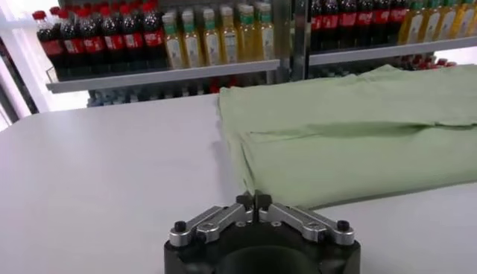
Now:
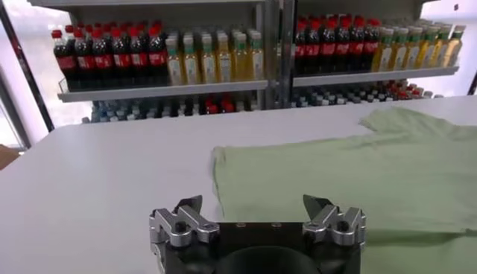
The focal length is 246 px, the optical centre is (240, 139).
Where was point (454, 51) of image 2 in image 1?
out of view
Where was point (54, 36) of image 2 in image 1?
[35, 17]
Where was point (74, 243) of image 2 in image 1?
out of view
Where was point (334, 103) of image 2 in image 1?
hidden
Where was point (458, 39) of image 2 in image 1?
out of view
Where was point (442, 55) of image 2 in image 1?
out of view
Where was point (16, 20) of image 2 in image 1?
out of view
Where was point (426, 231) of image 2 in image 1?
out of view
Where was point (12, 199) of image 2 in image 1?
out of view
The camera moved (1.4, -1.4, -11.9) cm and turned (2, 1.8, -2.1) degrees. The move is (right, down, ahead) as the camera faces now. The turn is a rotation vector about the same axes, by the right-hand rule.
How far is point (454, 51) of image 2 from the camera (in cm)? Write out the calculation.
In image 1: out of view, so can't triangulate
Depth by eye ≈ 120.0 cm
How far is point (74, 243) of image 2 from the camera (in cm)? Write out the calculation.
In image 1: out of view, so can't triangulate
Depth by eye ≈ 27.8 cm
